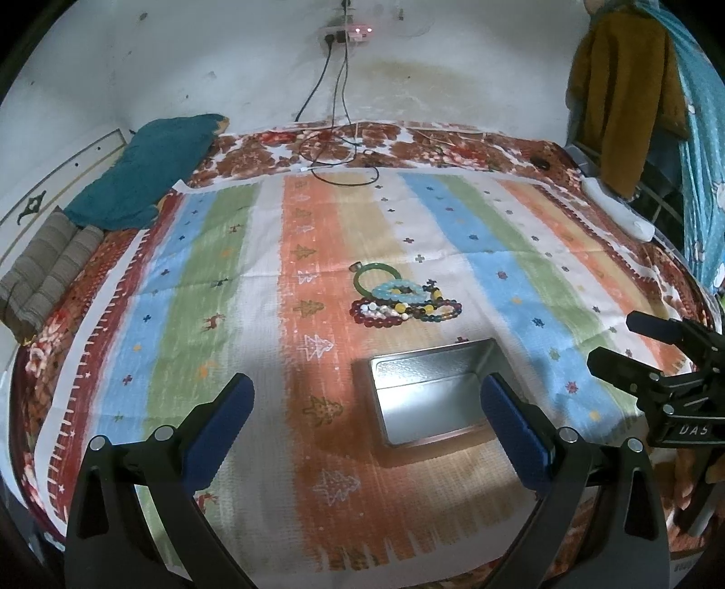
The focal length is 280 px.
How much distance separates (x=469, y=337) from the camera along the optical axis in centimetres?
35.9

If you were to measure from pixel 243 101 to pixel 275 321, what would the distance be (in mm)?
953

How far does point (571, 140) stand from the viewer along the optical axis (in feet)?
3.23

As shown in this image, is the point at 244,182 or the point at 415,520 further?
the point at 244,182

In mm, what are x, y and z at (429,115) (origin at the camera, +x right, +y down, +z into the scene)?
(255, -754, 947)

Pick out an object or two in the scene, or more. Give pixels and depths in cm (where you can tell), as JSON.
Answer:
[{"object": "green bangle", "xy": [376, 272]}, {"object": "striped cloth", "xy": [226, 272], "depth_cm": 41.7}, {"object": "folded striped blanket", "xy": [45, 276]}, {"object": "teal pillow", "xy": [145, 171], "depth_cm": 54.0}]

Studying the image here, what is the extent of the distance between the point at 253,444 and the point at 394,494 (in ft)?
0.48

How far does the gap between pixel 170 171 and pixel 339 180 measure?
0.51 metres

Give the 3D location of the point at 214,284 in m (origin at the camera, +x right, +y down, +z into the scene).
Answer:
(-0.243, -0.024, 0.397)

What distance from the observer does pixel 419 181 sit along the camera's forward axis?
0.71m

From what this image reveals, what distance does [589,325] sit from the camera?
374 mm

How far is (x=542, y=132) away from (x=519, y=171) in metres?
0.46

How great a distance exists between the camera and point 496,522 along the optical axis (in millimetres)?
180

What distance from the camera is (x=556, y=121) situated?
95.1 cm

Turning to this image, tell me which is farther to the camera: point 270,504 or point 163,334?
point 163,334

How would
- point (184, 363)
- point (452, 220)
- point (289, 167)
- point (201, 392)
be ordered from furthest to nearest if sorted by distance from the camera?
point (289, 167)
point (452, 220)
point (184, 363)
point (201, 392)

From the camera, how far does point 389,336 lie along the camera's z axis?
0.35 metres

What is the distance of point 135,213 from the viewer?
1.681ft
